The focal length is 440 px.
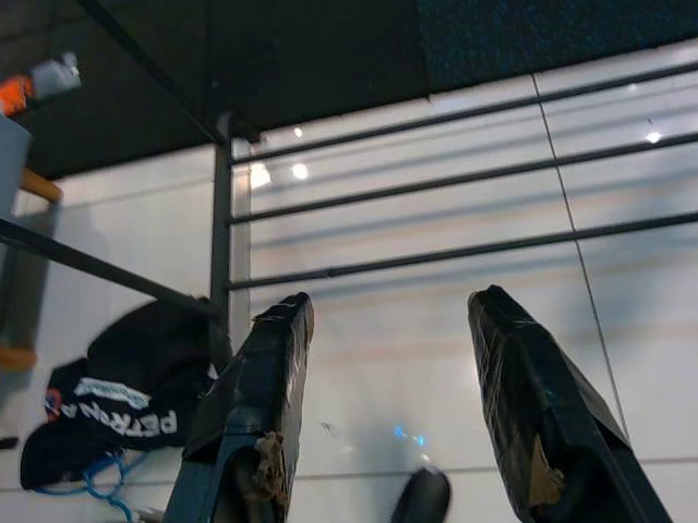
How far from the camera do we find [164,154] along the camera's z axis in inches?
33.55

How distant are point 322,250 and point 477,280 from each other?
0.819 ft

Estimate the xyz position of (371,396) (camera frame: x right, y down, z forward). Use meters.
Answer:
(0.030, 0.193, 0.636)

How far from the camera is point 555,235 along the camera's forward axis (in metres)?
0.539

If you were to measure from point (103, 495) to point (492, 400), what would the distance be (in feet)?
2.609

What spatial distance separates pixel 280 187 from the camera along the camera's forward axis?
78.0cm

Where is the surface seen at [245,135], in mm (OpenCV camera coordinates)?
(-189, -228, 794)

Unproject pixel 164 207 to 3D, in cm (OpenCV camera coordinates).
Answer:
(-34.8, -10.1, 81.9)

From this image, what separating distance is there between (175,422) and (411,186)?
0.486m

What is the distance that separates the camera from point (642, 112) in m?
0.657

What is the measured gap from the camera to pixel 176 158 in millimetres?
846

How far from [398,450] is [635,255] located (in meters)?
0.423

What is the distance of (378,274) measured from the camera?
685 millimetres

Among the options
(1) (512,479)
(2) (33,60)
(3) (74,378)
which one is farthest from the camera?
(2) (33,60)

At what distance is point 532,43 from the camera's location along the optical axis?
2.368 ft

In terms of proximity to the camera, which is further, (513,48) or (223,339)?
(513,48)

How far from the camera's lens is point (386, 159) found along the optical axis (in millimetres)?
742

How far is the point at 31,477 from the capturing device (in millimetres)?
707

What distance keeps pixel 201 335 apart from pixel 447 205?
434 mm

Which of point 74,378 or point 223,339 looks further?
point 74,378

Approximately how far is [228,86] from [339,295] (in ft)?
1.581

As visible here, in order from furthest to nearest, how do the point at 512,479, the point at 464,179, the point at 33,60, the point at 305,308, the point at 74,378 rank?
1. the point at 33,60
2. the point at 74,378
3. the point at 464,179
4. the point at 305,308
5. the point at 512,479

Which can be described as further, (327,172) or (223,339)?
(327,172)
